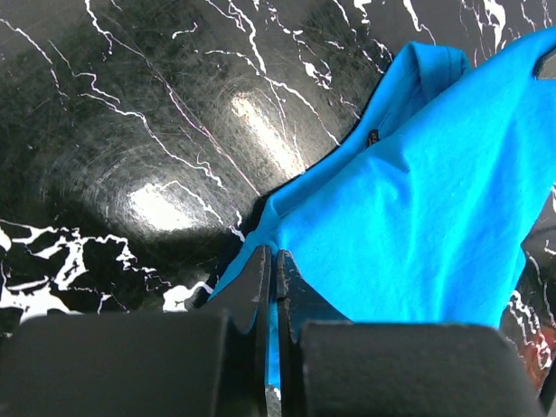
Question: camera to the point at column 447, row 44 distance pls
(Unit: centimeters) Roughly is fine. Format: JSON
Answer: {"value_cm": 25}

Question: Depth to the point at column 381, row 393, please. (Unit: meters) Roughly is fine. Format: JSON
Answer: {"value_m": 0.03}

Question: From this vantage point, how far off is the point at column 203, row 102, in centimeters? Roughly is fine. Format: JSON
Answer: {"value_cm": 16}

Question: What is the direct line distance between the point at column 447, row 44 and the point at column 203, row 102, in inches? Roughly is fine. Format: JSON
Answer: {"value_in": 7}

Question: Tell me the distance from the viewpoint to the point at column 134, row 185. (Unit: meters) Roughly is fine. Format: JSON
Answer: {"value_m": 0.15}

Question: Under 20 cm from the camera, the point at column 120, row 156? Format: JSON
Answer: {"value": true}

